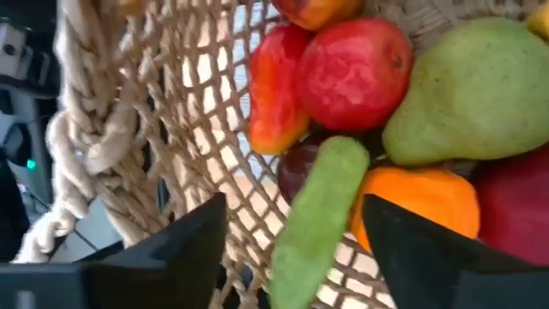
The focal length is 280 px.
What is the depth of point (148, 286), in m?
0.050
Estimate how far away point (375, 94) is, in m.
0.173
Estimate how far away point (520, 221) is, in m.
0.150
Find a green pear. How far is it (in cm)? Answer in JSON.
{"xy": [472, 114], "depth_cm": 14.0}
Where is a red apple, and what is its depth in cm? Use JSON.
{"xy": [355, 63], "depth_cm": 17.1}
